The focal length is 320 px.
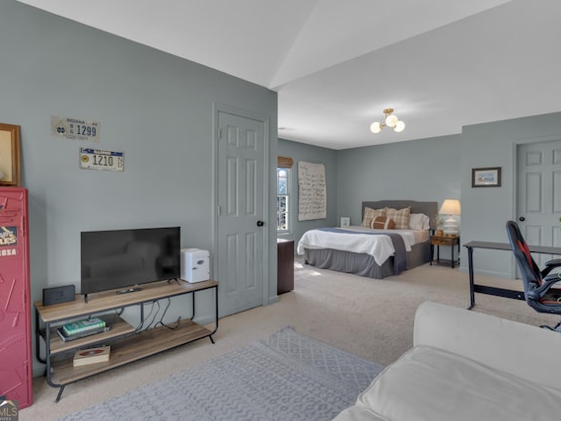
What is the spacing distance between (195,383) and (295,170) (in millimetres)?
5300

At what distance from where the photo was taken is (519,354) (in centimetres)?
147

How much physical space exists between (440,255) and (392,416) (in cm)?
601

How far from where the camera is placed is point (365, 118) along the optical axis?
198 inches

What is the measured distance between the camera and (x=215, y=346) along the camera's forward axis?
2662 millimetres

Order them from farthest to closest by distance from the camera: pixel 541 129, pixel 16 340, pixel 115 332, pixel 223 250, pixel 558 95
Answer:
1. pixel 541 129
2. pixel 558 95
3. pixel 223 250
4. pixel 115 332
5. pixel 16 340

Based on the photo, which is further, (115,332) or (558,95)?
(558,95)

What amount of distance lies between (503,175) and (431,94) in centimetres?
223

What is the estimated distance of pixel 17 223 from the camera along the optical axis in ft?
6.01

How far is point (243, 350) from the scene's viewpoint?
260cm

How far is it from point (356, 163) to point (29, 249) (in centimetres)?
689

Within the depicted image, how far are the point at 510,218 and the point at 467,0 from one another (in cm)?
388

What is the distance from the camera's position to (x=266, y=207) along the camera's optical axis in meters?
3.73

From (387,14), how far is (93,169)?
2661 millimetres

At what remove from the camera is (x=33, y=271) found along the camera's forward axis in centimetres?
215

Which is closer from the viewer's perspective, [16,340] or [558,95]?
[16,340]

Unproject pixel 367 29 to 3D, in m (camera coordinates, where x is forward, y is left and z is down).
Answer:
(2.75, -0.74, -1.56)

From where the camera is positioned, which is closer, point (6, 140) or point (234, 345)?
point (6, 140)

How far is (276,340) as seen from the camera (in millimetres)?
2778

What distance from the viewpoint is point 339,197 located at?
26.6 feet

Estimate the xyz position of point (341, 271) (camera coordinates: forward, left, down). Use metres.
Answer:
(5.46, -1.04, 1.04)

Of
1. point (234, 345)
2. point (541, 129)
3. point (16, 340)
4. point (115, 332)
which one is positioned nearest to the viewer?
point (16, 340)

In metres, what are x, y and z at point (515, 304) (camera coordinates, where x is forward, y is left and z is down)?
(3.86, -2.78, 1.11)
